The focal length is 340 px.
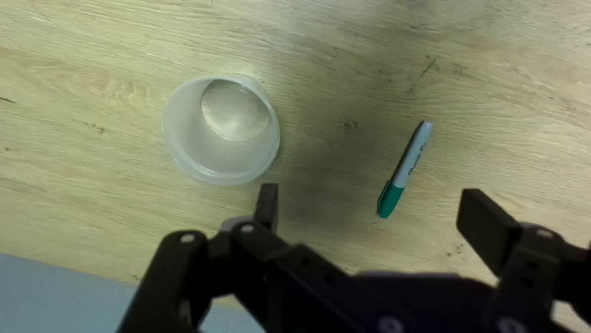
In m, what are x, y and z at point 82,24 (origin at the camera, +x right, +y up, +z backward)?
(-0.234, 0.156, -0.368)

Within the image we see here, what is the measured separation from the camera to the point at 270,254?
98 mm

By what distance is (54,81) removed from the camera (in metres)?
0.399

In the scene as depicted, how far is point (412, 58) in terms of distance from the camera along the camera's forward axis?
373 mm

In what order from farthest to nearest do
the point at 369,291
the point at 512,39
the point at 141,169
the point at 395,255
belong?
the point at 395,255, the point at 141,169, the point at 512,39, the point at 369,291

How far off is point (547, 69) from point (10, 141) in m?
0.653

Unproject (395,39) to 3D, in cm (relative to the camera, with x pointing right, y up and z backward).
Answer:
(10.5, 13.8, -36.5)

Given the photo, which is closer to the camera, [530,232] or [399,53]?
[530,232]

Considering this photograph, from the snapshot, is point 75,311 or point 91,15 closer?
point 91,15

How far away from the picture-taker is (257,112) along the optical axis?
1.335ft

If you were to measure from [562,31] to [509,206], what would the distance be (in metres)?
0.221

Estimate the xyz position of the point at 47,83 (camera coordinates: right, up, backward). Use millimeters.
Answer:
(-296, 100, -400)

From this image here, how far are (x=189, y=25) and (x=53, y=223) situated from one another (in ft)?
1.184

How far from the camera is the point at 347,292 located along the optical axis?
8.2 cm

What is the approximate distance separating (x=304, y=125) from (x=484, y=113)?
213 millimetres

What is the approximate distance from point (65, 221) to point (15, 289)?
0.414 feet

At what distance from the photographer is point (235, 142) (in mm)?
425

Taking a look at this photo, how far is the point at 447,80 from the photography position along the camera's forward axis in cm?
38.3

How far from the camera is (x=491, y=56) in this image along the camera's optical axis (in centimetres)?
37.0

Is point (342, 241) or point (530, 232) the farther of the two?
point (342, 241)

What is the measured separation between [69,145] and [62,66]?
10.2 centimetres

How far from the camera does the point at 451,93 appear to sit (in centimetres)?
38.9

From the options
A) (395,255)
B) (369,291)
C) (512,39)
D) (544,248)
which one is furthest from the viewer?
(395,255)
